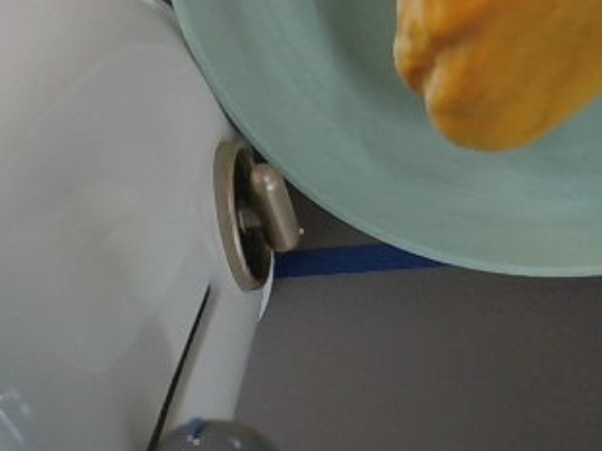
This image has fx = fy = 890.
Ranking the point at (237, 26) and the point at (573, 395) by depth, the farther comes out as the point at (573, 395).
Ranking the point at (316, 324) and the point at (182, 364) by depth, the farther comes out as the point at (316, 324).
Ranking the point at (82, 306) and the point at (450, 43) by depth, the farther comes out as the point at (450, 43).
